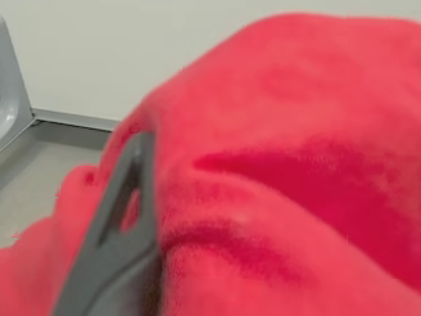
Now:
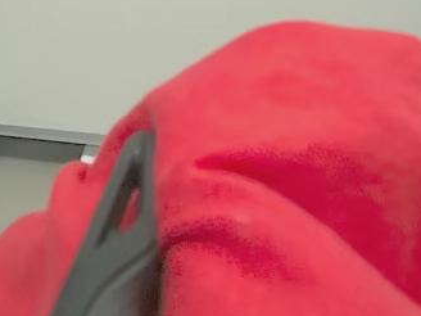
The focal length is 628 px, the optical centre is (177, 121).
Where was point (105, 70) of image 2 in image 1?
[162, 61]
